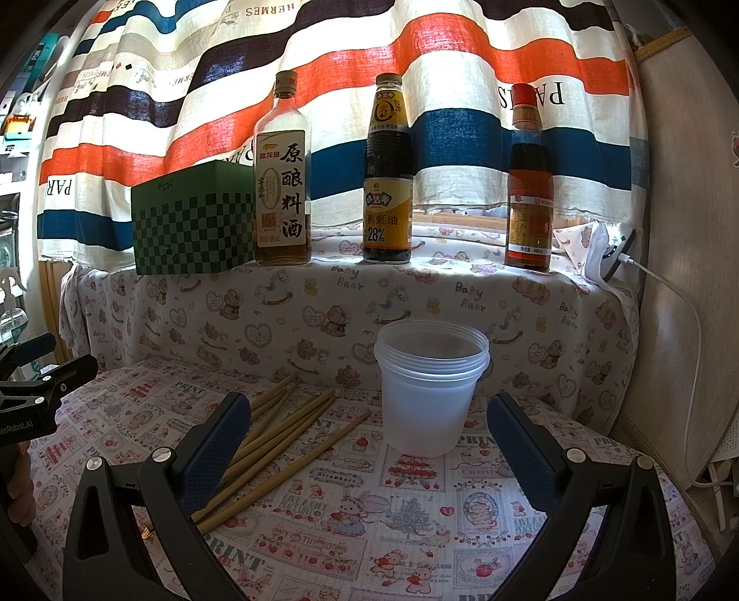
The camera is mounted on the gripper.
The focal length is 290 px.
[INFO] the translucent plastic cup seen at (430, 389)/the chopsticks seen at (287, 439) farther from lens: the chopsticks
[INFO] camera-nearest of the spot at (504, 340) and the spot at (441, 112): the spot at (441, 112)
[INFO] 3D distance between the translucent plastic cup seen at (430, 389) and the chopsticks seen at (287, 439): 145 millimeters
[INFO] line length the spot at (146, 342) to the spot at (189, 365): 104 millimeters
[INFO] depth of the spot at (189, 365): 359 millimeters
